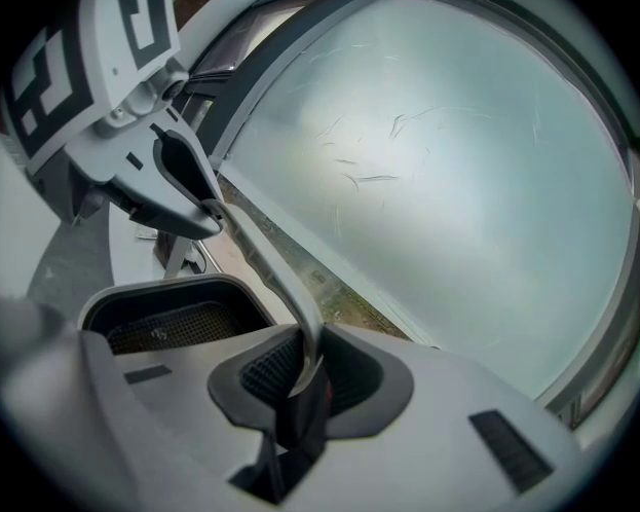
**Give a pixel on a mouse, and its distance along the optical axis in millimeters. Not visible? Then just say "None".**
None

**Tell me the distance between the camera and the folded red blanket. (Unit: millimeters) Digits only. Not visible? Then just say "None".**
None

**Depth estimate for the spot at pixel (344, 125), please. (Unit: millimeters) Digits only.**
303

